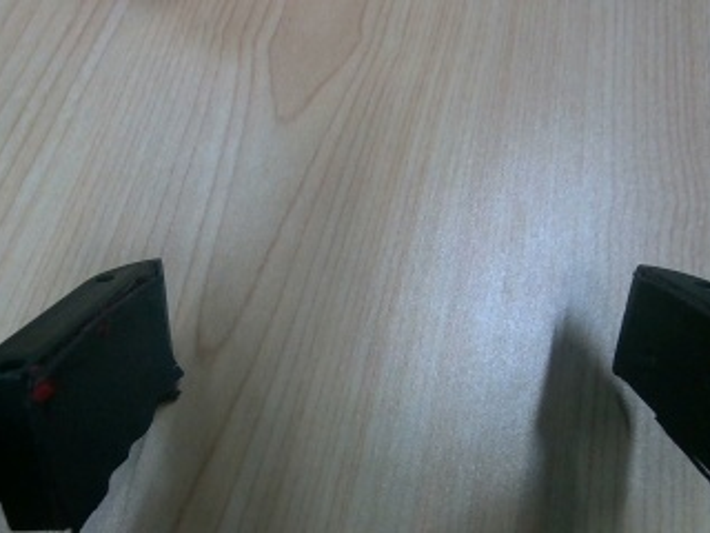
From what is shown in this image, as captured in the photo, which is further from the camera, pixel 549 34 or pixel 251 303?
pixel 549 34

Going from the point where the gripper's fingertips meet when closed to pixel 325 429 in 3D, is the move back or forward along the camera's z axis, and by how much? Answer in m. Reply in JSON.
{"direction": "back", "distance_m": 0.019}

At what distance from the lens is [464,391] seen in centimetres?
9.8

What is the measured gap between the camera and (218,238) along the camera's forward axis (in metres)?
0.107

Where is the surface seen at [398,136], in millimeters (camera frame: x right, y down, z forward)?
(11, -32, 119)

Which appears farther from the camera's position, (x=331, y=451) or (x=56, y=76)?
(x=56, y=76)

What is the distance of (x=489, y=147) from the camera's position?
11.9 cm

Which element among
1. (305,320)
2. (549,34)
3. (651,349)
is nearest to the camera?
(651,349)

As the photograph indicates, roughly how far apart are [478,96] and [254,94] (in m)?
0.057

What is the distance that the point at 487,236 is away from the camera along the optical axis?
0.110 meters

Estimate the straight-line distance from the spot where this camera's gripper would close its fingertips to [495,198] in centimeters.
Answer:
3.4

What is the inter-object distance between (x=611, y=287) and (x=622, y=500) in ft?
0.142

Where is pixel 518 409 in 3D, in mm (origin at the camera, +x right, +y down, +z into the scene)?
(33, 29, 97)

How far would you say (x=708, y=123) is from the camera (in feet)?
0.407

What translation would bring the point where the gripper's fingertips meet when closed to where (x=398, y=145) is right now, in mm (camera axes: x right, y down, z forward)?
(2, -37, 4)

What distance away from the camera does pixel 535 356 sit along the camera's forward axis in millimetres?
101

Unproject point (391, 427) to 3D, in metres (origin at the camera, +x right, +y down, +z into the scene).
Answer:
(0.007, 0.032, 0.095)

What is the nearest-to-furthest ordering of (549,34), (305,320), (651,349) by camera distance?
(651,349), (305,320), (549,34)

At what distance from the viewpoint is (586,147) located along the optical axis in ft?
0.393

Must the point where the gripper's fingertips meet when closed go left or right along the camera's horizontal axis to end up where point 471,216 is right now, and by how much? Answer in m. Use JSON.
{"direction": "right", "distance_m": 0.019}

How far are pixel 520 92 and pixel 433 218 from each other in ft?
0.146

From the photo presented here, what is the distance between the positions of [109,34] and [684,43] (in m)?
0.157

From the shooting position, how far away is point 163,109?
11.9cm

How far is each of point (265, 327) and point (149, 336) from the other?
26 mm

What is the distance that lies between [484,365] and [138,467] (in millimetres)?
71

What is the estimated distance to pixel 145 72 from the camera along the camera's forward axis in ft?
0.403
